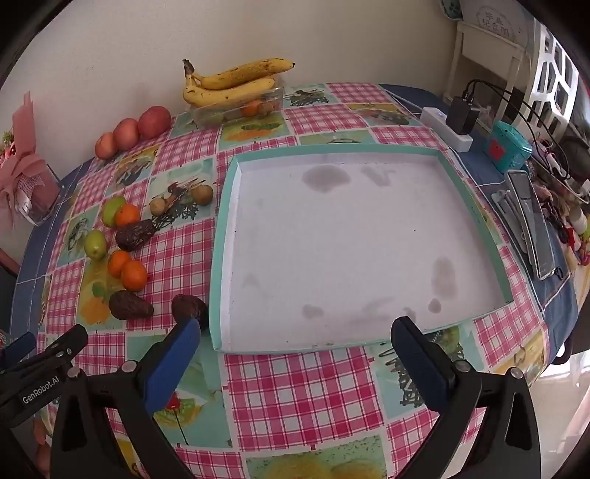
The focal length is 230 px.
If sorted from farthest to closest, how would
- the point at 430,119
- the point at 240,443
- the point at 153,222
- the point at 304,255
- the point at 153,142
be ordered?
the point at 153,142 > the point at 430,119 > the point at 153,222 > the point at 304,255 > the point at 240,443

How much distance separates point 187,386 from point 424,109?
557 millimetres

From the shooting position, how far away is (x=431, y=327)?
0.173m

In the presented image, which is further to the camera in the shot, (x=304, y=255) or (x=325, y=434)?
(x=304, y=255)

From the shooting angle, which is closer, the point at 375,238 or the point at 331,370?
the point at 331,370

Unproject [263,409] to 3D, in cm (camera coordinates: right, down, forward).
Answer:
(-2.5, 12.9, 15.3)

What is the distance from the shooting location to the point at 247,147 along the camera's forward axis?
0.304 m

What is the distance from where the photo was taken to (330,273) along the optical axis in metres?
0.206

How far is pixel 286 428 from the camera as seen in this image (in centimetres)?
14.3

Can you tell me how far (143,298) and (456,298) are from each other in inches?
13.07

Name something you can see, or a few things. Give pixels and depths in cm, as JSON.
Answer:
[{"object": "shallow teal-rimmed tray", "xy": [225, 236], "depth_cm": 22.1}, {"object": "power strip", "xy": [448, 129], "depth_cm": 28.8}]

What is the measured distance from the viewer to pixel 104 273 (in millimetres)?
228

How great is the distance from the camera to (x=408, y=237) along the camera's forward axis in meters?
0.218

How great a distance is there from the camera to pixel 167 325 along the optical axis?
0.635ft

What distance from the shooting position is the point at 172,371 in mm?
70

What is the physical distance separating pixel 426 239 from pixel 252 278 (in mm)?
187

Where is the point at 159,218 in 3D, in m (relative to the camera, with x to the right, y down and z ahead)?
(-0.180, -0.047, 0.263)

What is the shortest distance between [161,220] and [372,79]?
22.60 inches
